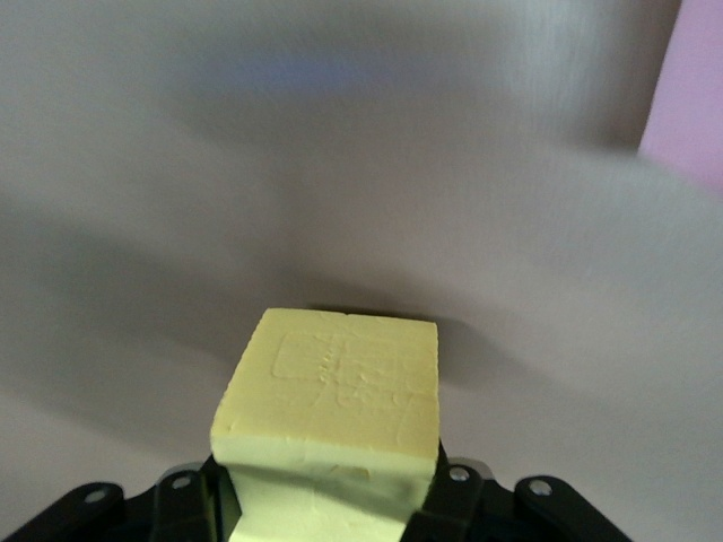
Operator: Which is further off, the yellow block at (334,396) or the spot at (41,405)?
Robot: spot at (41,405)
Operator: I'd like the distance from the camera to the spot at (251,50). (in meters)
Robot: 0.138
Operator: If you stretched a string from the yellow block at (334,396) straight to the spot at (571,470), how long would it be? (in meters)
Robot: 0.130
